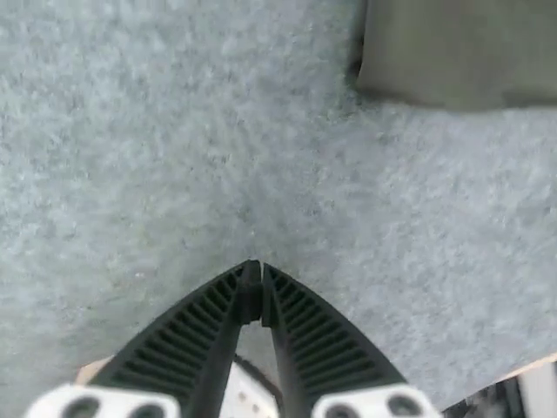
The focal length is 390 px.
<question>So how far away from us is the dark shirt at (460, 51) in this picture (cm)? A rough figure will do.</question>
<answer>22 cm.</answer>
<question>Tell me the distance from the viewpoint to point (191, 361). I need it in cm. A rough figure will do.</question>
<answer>9 cm.</answer>
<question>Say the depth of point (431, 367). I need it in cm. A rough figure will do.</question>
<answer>25 cm.</answer>
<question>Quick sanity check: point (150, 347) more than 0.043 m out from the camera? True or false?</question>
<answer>True.</answer>
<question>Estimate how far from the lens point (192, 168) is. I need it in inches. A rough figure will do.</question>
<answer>9 in.</answer>
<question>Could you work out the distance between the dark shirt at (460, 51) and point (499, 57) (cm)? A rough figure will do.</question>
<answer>2 cm.</answer>
